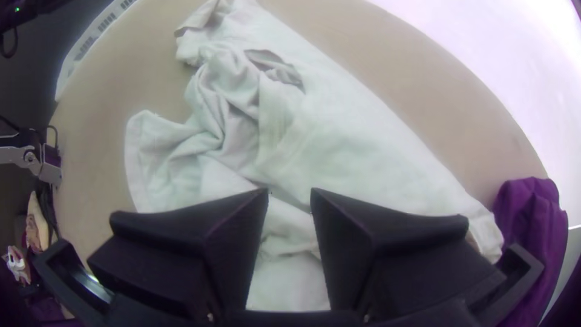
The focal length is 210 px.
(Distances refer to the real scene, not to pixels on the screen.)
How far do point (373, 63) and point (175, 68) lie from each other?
273 millimetres

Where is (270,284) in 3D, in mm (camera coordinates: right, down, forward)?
(-20, 140, 163)

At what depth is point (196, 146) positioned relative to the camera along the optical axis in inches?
7.03

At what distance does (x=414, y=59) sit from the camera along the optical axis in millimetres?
229

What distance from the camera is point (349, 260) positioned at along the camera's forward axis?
0.180 ft

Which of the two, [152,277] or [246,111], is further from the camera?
[246,111]

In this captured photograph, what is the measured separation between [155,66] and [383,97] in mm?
333

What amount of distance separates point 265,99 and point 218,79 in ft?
0.174

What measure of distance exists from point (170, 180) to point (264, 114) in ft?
0.384

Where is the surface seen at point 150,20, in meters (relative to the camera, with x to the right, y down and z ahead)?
(-0.313, -0.263, 0.328)

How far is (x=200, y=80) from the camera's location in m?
0.179

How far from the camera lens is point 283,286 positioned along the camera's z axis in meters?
0.162

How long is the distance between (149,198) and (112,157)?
131mm

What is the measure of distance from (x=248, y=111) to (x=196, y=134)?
0.057 m

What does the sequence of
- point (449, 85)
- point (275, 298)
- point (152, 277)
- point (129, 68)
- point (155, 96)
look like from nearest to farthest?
point (152, 277) → point (275, 298) → point (449, 85) → point (155, 96) → point (129, 68)

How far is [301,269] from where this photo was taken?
16.6 centimetres

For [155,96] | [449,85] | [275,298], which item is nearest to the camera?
[275,298]

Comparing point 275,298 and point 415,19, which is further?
point 415,19

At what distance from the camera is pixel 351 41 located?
245mm

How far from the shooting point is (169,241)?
3.6 cm

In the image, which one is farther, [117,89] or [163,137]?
[117,89]

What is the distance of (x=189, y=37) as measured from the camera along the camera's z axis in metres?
0.259

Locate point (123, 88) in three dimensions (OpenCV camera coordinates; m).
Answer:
(-0.289, -0.087, 0.265)
